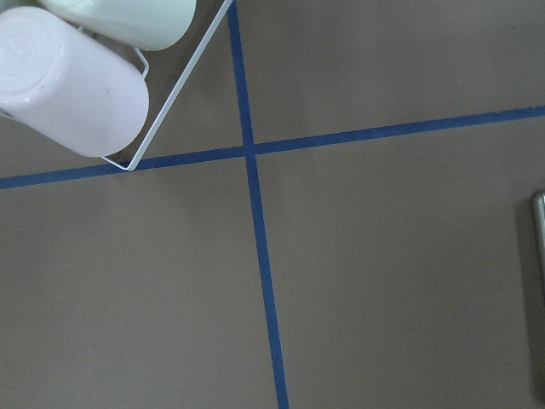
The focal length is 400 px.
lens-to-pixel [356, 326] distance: 368 mm
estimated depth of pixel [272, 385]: 368 mm
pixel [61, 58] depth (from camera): 211 mm
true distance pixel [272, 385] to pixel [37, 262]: 246 mm
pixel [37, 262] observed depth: 367 mm
